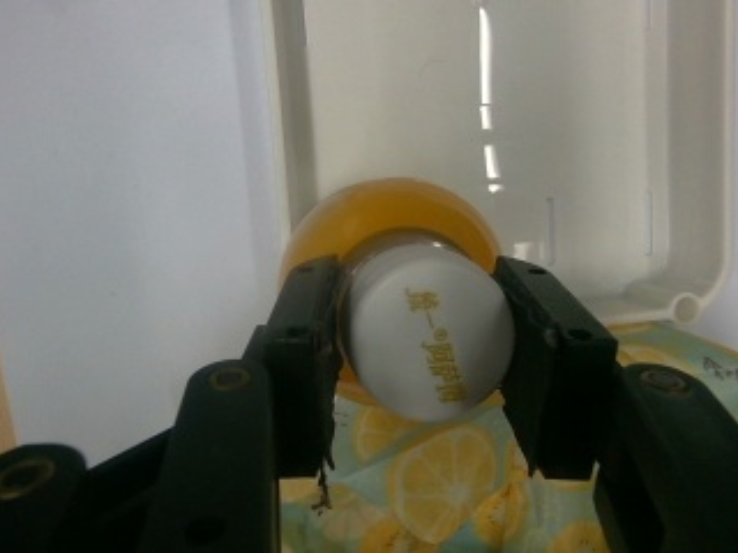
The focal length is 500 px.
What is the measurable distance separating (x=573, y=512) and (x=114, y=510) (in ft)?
0.84

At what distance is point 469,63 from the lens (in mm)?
245

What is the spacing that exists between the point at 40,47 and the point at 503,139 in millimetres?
221

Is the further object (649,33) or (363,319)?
(649,33)

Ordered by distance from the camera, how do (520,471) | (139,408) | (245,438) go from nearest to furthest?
(245,438), (520,471), (139,408)

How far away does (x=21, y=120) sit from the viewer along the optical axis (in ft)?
0.75

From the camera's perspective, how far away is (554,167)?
25.5cm

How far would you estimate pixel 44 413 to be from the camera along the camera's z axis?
0.807 ft

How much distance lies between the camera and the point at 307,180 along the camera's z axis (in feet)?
0.80

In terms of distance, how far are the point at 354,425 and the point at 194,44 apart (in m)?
0.18

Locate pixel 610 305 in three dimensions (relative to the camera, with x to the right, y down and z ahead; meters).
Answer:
(0.121, 0.014, 0.251)

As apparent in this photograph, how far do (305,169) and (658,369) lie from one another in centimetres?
19.4

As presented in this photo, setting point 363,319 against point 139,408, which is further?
point 139,408

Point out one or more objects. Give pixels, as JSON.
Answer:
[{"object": "bottle", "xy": [386, 231]}]

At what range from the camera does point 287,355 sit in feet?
0.25

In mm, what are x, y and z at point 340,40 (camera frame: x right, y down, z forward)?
(-14, -112, 237)

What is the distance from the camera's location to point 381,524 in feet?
0.86

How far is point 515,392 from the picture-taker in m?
0.09
